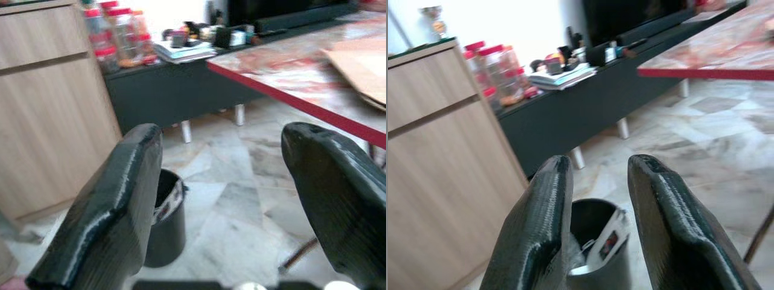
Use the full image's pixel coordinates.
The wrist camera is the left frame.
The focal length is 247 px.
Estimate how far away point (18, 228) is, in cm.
109.2
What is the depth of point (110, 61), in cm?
109.4
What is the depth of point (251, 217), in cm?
102.0
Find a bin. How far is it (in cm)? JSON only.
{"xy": [164, 224], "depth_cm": 78.5}
